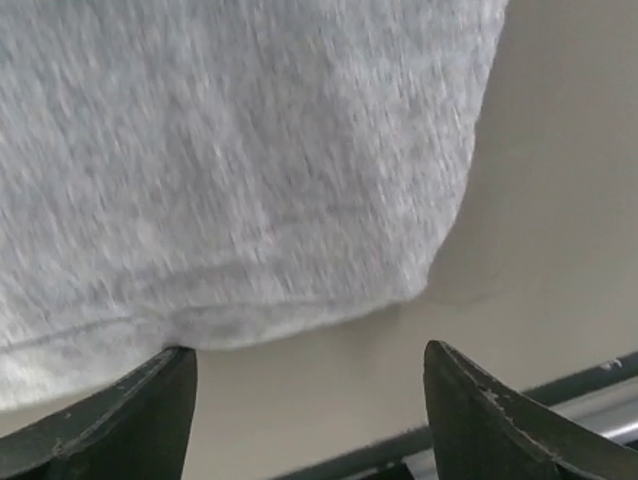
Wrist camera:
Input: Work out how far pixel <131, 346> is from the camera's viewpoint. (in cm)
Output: around 14.8 cm
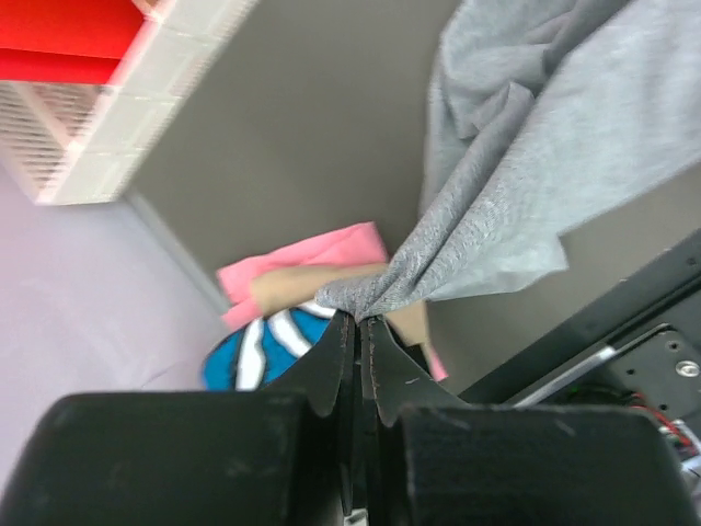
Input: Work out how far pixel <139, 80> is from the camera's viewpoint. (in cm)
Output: around 41.5 cm
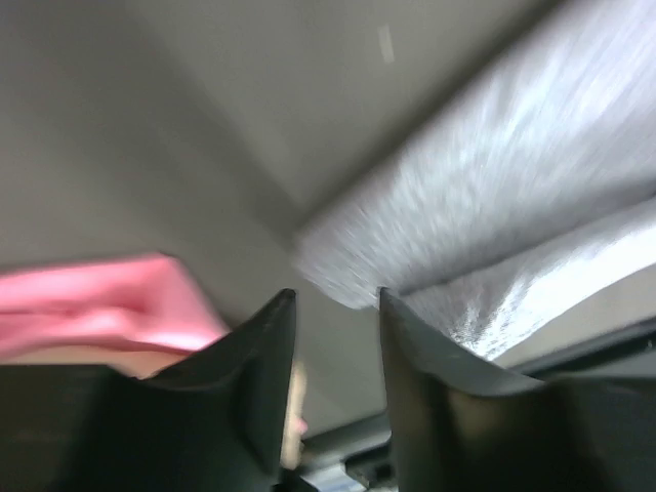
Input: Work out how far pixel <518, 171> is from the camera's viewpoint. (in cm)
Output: around 16.3 cm
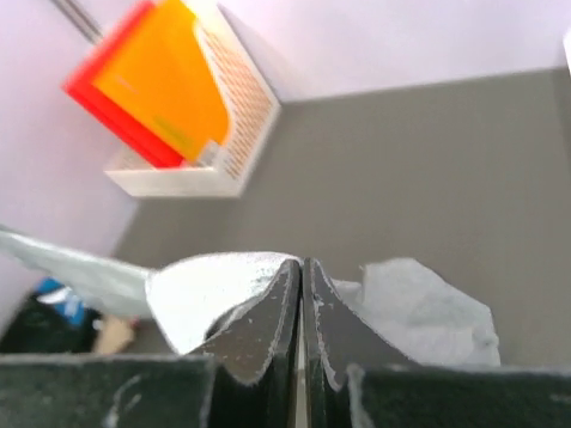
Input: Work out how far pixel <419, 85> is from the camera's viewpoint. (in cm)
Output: around 88.8 cm
